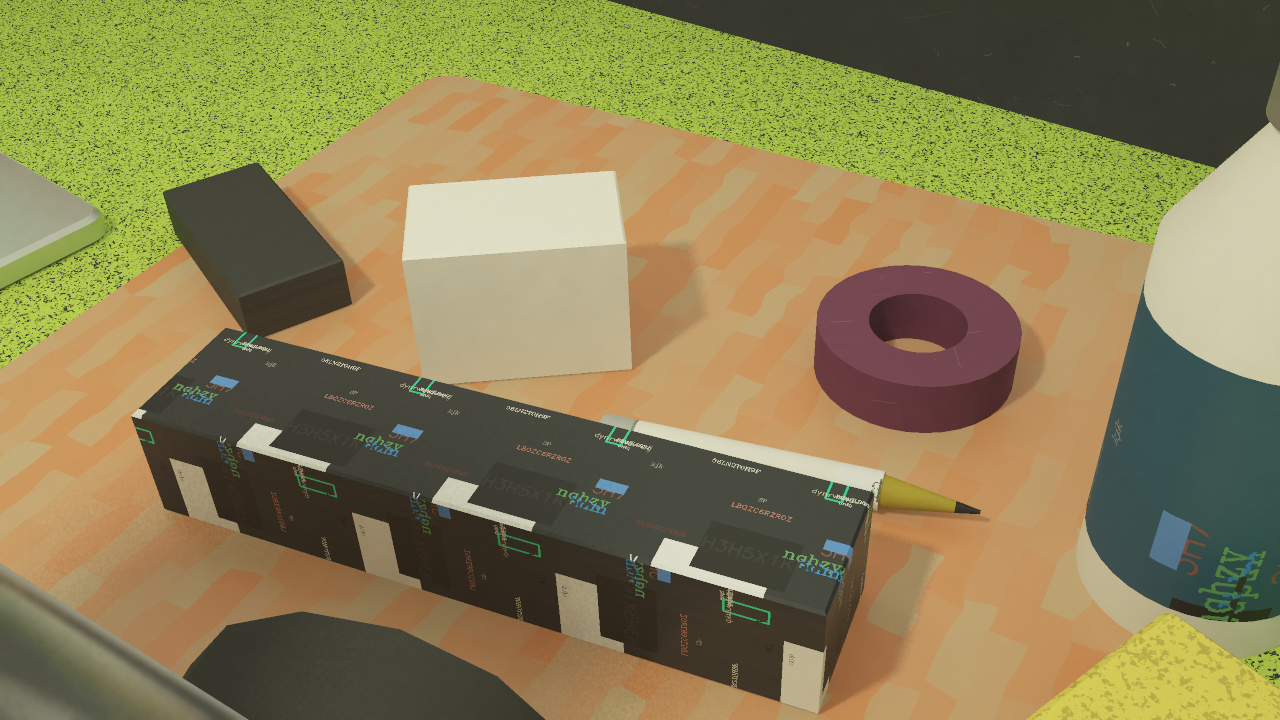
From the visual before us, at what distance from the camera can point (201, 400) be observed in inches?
14.79

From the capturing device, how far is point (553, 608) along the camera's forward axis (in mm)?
348

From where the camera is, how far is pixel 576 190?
0.434 metres

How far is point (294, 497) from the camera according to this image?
365 millimetres

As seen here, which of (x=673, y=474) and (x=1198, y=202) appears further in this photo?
(x=673, y=474)

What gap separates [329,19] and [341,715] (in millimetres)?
518

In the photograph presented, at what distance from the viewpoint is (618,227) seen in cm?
41.6

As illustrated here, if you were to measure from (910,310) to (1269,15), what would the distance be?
0.247m

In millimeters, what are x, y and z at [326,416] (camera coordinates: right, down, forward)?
(-88, 16, 369)

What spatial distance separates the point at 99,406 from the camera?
17.17 inches

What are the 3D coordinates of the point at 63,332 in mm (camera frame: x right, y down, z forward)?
(-207, -10, 469)

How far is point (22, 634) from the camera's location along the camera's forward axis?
0.176 meters

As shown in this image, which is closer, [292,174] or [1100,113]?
[292,174]

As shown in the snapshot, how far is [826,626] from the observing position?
0.311 m

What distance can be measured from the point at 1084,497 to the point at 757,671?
12.4cm

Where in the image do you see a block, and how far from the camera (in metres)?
(257, 250), 0.469 metres

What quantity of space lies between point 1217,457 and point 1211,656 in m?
0.046

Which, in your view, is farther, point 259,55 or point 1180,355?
point 259,55
